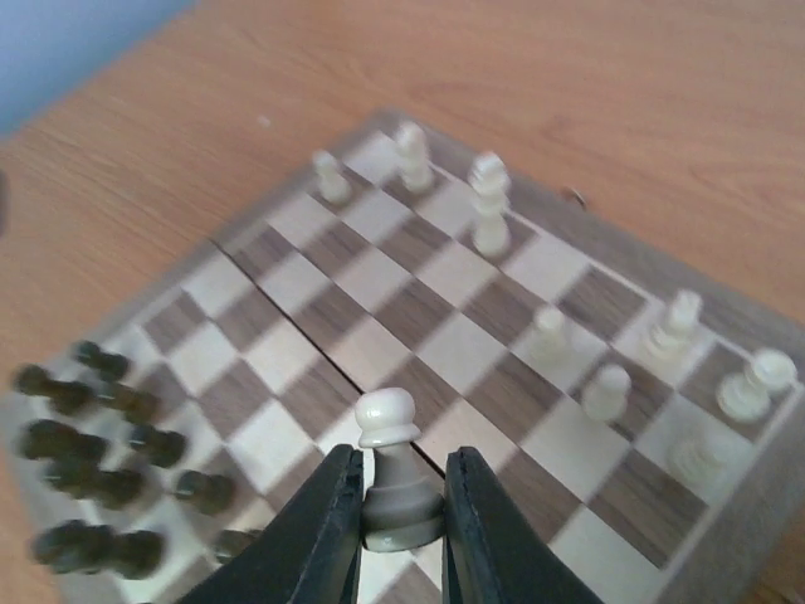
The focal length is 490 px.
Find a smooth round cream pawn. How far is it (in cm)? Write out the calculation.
Location: (400, 515)
Edge pixels: (395, 387), (404, 548)
Apparent size = √((404 − 395)² + (548 − 387)²) = 161 px
Physical size ≈ 2.8 cm
Distance = focal length × physical size ÷ apparent size = 490 × 2.8 ÷ 161 = 8.5 cm
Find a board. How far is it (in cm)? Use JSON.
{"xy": [315, 305], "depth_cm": 24.8}
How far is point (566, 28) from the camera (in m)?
0.377
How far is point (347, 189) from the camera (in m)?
0.283
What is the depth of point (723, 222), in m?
0.261
